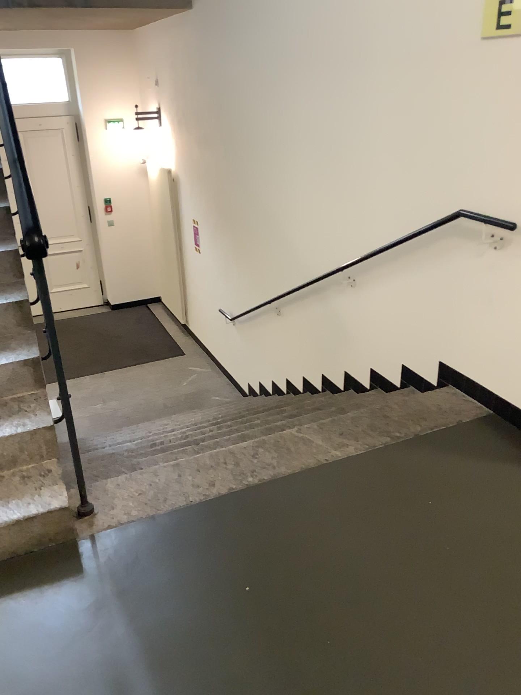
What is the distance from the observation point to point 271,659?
5.22 feet

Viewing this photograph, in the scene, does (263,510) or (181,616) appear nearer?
(181,616)

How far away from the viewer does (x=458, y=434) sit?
256cm

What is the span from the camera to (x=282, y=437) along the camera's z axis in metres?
2.65

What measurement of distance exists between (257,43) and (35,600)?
3931 mm

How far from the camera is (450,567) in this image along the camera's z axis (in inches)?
73.6

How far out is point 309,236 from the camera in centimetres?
403

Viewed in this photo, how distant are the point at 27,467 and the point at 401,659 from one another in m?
1.43

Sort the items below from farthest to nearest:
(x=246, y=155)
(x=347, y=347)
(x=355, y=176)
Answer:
(x=246, y=155) → (x=347, y=347) → (x=355, y=176)

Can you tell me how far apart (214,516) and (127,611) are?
0.48 meters

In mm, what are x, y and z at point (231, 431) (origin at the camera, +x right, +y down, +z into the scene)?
(-155, 495, 3104)

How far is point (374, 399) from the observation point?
3025 mm

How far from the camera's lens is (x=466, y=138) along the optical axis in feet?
8.28

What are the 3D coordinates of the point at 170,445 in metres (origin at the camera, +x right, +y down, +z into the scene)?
(-0.46, 0.55, 3.00)

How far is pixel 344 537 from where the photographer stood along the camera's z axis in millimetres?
2004

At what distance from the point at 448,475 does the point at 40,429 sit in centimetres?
161

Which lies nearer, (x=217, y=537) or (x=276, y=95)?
(x=217, y=537)

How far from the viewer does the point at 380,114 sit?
10.0ft

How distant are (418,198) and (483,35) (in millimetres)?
783

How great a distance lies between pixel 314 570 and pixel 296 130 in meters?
2.99

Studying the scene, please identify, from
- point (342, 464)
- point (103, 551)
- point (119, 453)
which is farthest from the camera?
point (119, 453)

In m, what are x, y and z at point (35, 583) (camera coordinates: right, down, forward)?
(-0.72, 0.78, 1.84)

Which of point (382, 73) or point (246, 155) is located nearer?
point (382, 73)
